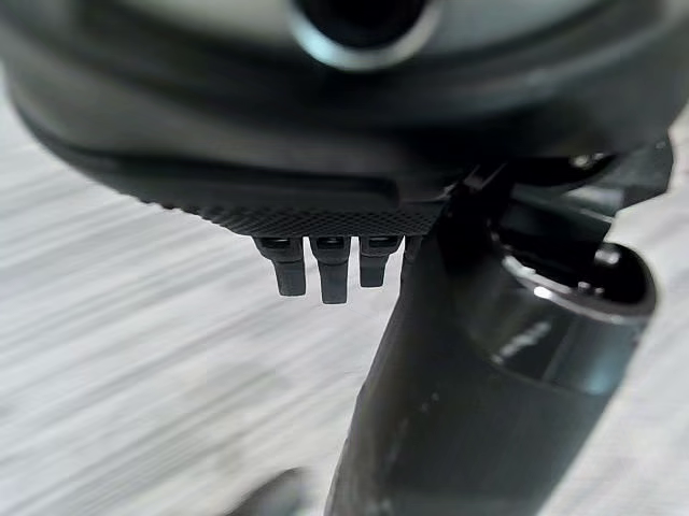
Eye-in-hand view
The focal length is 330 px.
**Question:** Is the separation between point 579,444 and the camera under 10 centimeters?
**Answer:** Yes.

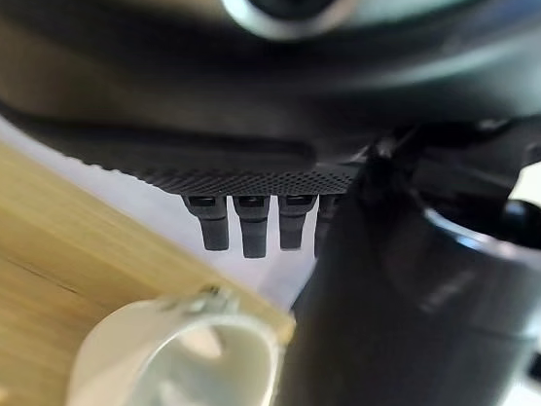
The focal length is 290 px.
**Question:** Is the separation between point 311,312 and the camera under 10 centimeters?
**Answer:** Yes.

